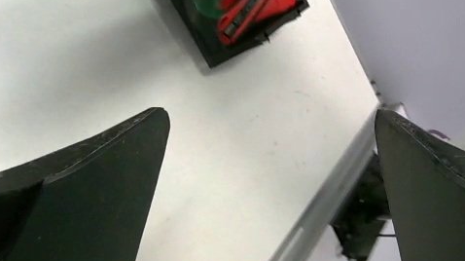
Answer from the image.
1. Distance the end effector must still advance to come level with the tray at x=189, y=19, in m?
Around 0.254 m.
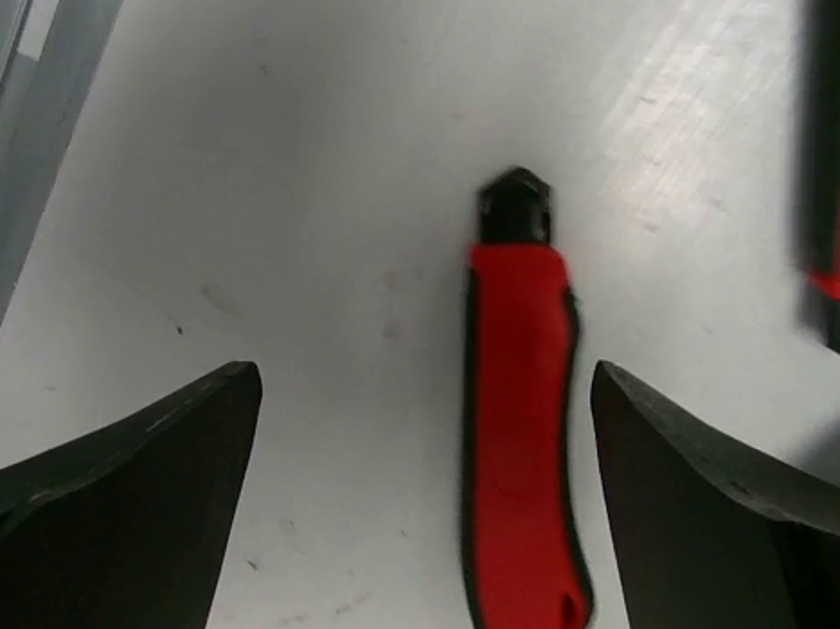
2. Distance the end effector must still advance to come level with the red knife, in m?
Around 0.010 m.
